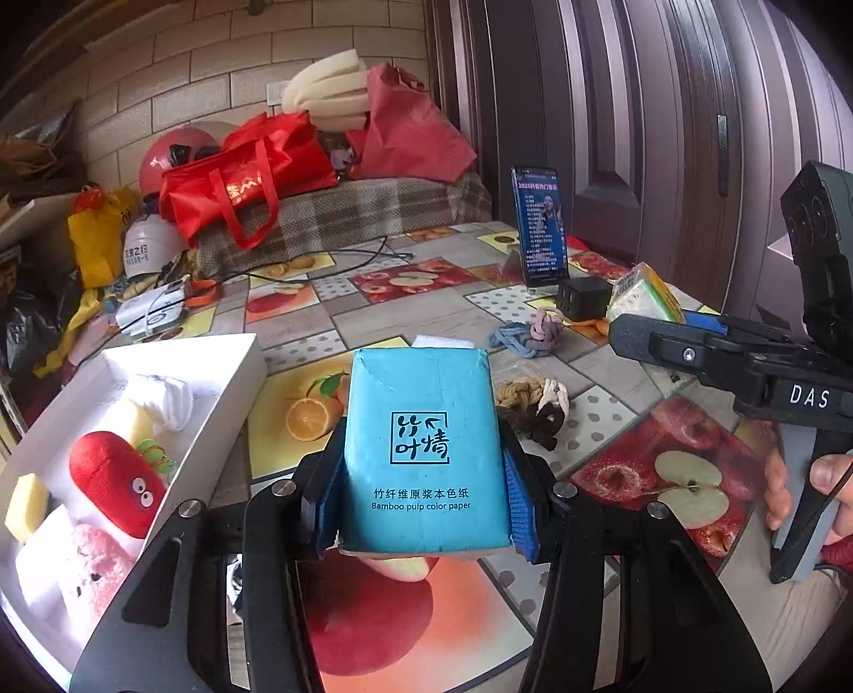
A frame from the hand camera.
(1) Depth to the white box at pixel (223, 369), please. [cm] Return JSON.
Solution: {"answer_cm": 27.0}
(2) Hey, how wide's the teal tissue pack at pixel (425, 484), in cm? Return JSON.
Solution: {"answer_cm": 4.8}
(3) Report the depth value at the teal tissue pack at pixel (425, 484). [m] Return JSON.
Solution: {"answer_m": 0.089}
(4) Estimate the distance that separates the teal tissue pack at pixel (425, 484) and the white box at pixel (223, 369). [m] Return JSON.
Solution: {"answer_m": 0.263}
